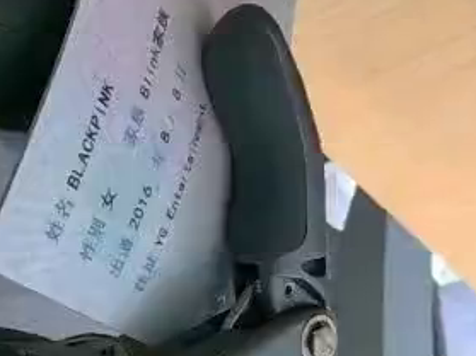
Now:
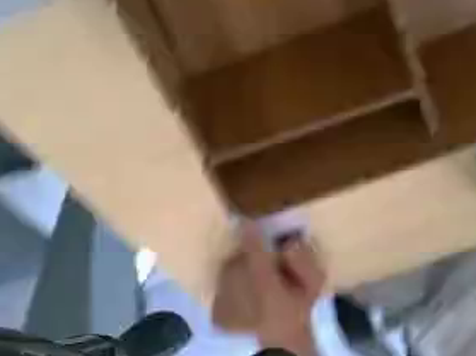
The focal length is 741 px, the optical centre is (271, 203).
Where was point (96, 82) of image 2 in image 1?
[459, 57]
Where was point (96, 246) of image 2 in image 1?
[388, 249]
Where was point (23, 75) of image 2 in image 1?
[341, 52]
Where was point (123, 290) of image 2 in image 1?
[417, 299]
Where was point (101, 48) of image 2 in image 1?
out of view
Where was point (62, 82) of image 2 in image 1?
[403, 60]
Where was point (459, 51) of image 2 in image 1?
out of view
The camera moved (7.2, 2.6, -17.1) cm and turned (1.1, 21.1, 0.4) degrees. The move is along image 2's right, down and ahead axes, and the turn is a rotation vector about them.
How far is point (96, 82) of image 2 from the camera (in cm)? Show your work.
Match in image 1: (459, 57)
Lens distortion: small
Corrected for the turn = (459, 57) rotated by (-1.1, -21.1, -0.4) degrees = (181, 75)
Parallax in x = 181 - 96 = 85 px
Pixels from centre = 181 - 271 = -90 px
Depth = (focal length * move right - pixels from centre * move ahead) / parallax = (741 * 7.2 - (-90) * (-17.1)) / 85 = (5335.2 - 1539) / 85 = 3796.2 / 85 = 44.7 cm
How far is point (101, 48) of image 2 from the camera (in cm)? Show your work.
Match in image 1: out of view, so can't triangulate
Estimated depth ~ 41.7 cm
